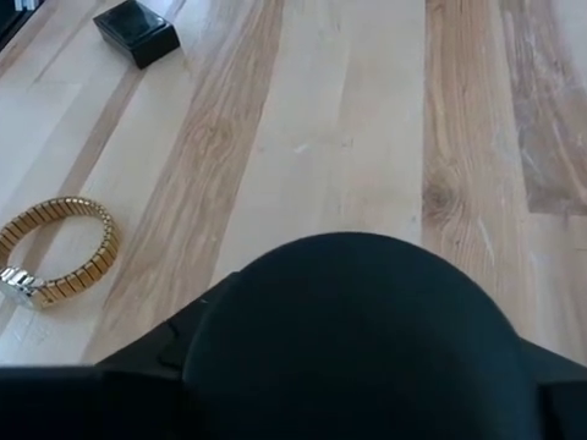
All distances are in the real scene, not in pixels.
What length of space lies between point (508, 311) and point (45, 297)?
18.7cm

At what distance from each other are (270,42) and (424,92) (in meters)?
0.108

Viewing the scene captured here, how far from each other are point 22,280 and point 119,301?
40 millimetres

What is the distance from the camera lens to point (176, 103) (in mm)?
241

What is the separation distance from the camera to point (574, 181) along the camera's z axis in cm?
17.4

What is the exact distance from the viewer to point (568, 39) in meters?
0.223

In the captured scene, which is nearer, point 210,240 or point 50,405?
point 50,405

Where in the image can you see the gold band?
[51, 254]

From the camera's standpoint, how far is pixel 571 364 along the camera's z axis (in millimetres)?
62

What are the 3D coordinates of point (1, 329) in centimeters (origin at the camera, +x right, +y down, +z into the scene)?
(-13.2, 4.9, 17.3)

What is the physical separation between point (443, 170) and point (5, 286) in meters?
0.200

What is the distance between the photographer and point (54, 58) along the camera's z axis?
0.289 m

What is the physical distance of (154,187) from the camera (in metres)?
0.206

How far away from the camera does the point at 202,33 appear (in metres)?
0.278

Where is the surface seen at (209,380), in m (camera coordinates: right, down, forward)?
(-0.013, 0.025, 0.061)

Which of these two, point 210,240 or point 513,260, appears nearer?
point 513,260

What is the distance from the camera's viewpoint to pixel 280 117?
0.221 metres

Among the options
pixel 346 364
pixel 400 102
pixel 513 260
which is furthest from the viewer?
pixel 400 102
